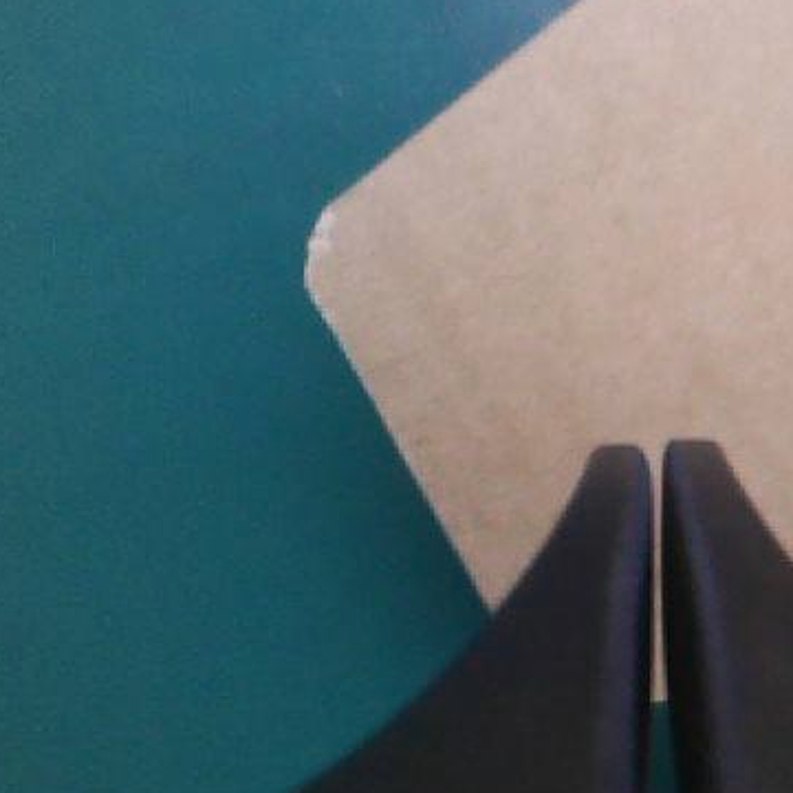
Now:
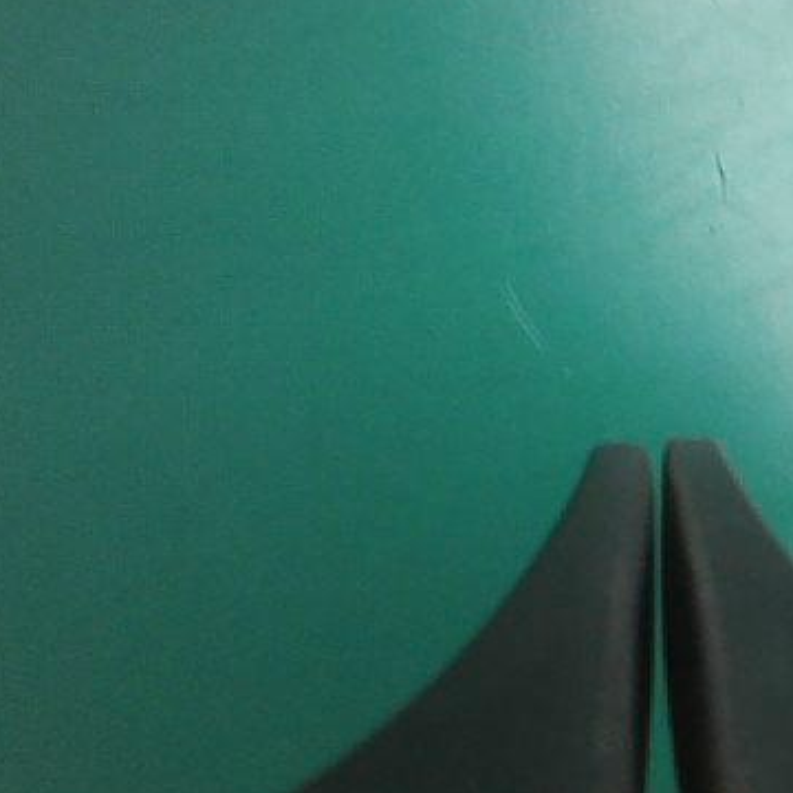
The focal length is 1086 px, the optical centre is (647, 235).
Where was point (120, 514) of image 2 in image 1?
[168, 685]
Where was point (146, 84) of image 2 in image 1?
[155, 339]
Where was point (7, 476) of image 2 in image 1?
[73, 659]
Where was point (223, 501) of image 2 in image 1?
[252, 672]
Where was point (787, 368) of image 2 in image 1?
hidden
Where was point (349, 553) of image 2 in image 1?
[358, 710]
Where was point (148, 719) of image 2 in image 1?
out of view
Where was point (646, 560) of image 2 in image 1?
on the gripper
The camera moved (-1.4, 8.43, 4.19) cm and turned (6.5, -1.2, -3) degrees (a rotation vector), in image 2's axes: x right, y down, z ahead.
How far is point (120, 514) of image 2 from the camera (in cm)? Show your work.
In image 1: (168, 685)
Lens distortion: small
With the camera's turn undone = (168, 685) rotated by (-6.5, 1.2, 3) degrees = (143, 805)
Parallax in y = 805 - 514 = 291 px
Pixels from centre = 805 - 235 = 570 px
Depth = (focal length · move down - pixels from centre · move ahead) / parallax = (1086 · 8.43 - 570 · 4.19) / 291 = (9154.98 - 2388.3) / 291 = 6766.68 / 291 = 23.3 cm
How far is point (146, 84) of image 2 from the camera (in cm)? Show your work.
In image 1: (155, 339)
Lens distortion: small
With the camera's turn undone = (155, 339) rotated by (-6.5, 1.2, 3) degrees = (167, 438)
Parallax in y = 438 - 84 = 354 px
Pixels from centre = 438 - 235 = 203 px
Depth = (focal length · move down - pixels from centre · move ahead) / parallax = (1086 · 8.43 - 203 · 4.19) / 354 = (9154.98 - 850.57) / 354 = 8304.41 / 354 = 23.5 cm
